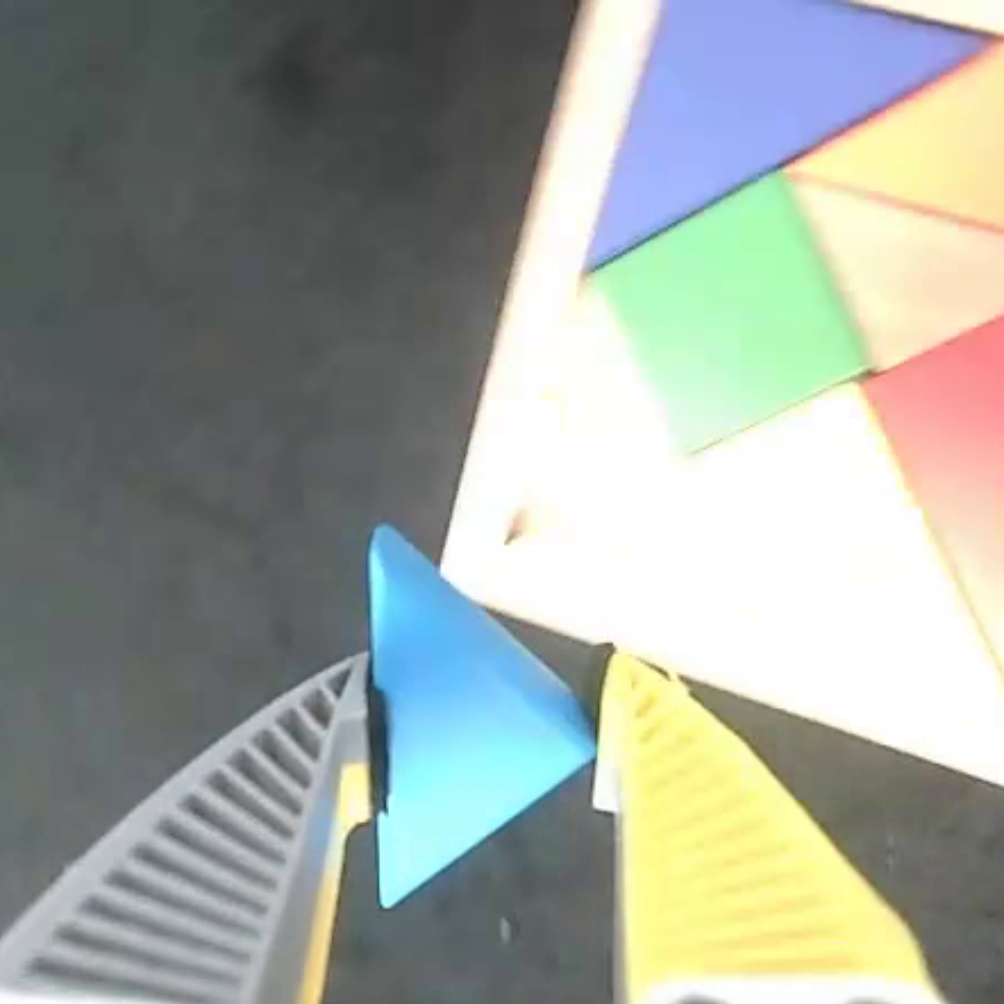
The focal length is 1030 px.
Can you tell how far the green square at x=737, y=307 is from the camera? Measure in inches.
Somewhere near 6.8 inches.

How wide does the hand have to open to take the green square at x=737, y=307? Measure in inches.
Probably around 1.3 inches.

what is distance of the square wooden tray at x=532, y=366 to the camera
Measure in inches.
Its depth is about 7.4 inches.

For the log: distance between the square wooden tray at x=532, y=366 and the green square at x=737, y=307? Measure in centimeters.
About 3.7 centimeters apart.

